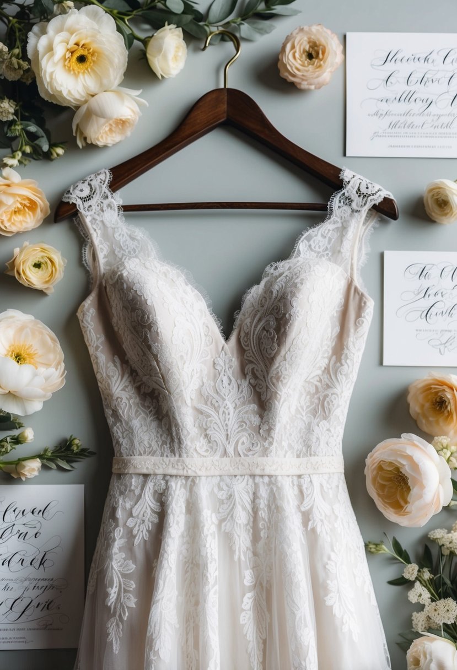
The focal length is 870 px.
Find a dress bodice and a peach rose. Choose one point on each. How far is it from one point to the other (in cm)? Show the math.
Dress bodice: pixel (237, 371), depth ≈ 107.7 cm
Peach rose: pixel (408, 480), depth ≈ 106.7 cm
Offset in the image plane ≈ 24.8 cm
Depth offset = 107.7 - 106.7 = 1.0 cm
Straight-line distance = √(offset in the image plane² + depth offset²) = √(24.8² + 1.0²) = 24.8 cm
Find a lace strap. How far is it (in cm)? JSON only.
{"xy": [344, 224], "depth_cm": 111.5}
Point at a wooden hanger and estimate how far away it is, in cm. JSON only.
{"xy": [242, 120], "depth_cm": 112.8}
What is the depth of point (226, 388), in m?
1.070
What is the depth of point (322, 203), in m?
1.151
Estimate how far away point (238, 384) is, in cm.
107.3
